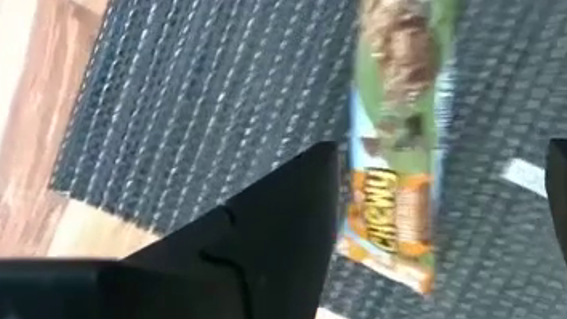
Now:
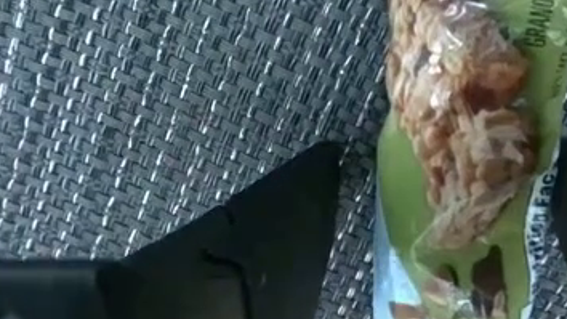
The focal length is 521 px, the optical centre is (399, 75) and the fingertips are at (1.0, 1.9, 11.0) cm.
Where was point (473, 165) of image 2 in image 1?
[402, 57]
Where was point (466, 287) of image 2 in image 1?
[401, 130]
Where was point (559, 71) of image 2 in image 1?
[447, 12]
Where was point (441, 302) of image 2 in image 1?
[388, 136]
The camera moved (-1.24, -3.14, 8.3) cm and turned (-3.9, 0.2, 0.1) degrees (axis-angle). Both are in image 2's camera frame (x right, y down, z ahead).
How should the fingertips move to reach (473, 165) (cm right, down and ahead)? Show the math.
Match in image 1: (402, 57)
Lens distortion: small
Corrected for the turn = (402, 57) rotated by (3.9, -0.2, -0.1) degrees = (400, 21)
Parallax in y = 21 - 165 = -144 px
Pixels from centre = 21 - 75 = -54 px
Depth = (focal length * move down - pixels from centre * move ahead) / parallax = (521 * (-3.14) - (-54) * 8.3) / (-144) = (-1635.94 - (-448.2)) / (-144) = -1187.74 / (-144) = 8.2 cm
Right of the camera = (x - centre x) * depth / focal length = (473 - 399) * 8.2 / 521 = 1.2 cm
Down from the camera = (y - centre y) * depth / focal length = (165 - 75) * 8.2 / 521 = 1.4 cm
From the fingertips = (right, down, depth) - fingertips = (1.2, 1.4, 8.2) - (1.0, 1.9, 11.0) = (0.2, -0.5, -2.8) cm
Between the fingers? maybe
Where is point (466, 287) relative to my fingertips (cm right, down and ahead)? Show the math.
Match in image 1: (401, 130)
Lens distortion: small
Corrected for the turn = (401, 130) rotated by (3.9, -0.2, -0.1) degrees = (399, 94)
Parallax in y = 94 - 287 = -193 px
Pixels from centre = 94 - 75 = 19 px
Depth = (focal length * move down - pixels from centre * move ahead) / parallax = (521 * (-3.14) - 19 * 8.3) / (-193) = (-1635.94 - 157.7) / (-193) = -1793.64 / (-193) = 9.3 cm
Right of the camera = (x - centre x) * depth / focal length = (466 - 399) * 9.3 / 521 = 1.2 cm
Down from the camera = (y - centre y) * depth / focal length = (287 - 75) * 9.3 / 521 = 3.8 cm
From the fingertips = (right, down, depth) - fingertips = (1.2, 3.8, 9.3) - (1.0, 1.9, 11.0) = (0.2, 1.9, -1.7) cm
Between the fingers? maybe
